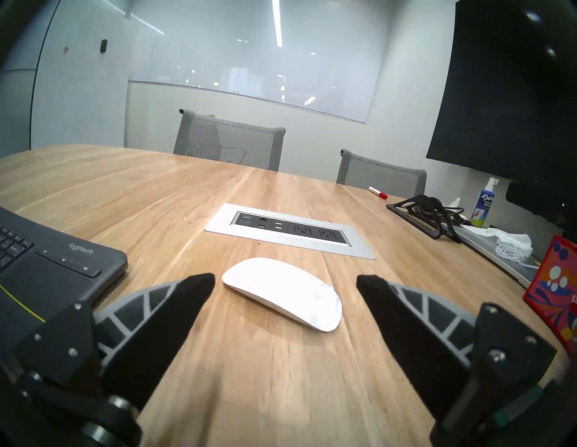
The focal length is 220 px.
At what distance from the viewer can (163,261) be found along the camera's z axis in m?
0.211

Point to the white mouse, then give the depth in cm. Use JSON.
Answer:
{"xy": [282, 294], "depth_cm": 18.0}

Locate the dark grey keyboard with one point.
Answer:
(46,268)

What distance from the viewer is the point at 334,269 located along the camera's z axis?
266 mm

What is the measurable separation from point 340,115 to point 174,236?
2579mm

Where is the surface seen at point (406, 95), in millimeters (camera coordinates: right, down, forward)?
(1011, -1027, 1680)

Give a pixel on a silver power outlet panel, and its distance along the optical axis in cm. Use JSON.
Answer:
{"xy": [289, 230], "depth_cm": 34.6}

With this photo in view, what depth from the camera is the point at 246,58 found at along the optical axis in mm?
2198

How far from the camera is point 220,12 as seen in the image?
2005 mm

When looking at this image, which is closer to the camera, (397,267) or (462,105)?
(397,267)

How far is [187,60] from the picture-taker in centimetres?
218.3

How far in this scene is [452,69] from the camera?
3.096 feet

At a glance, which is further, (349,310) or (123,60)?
(123,60)

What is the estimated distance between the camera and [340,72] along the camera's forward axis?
7.406ft

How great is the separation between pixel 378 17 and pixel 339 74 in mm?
832

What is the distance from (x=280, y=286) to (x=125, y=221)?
22.5 centimetres

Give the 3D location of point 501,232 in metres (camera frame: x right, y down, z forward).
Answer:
(0.592, 0.041, 0.500)

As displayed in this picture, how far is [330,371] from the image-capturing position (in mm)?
138

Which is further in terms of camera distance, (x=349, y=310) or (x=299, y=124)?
(x=299, y=124)

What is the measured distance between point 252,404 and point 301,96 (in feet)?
8.773
